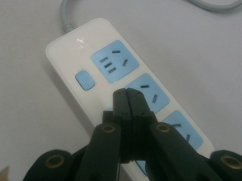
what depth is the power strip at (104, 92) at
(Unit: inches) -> Depth: 5.5in.
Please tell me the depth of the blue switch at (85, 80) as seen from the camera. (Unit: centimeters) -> Roughly 14.0cm from the viewpoint.
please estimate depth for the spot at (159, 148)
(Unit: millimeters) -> About 62mm.
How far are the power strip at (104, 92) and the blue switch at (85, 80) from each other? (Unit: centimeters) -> Estimated: 2.0cm.
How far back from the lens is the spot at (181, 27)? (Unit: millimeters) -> Estimated at 207mm.
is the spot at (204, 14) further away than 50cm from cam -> No.
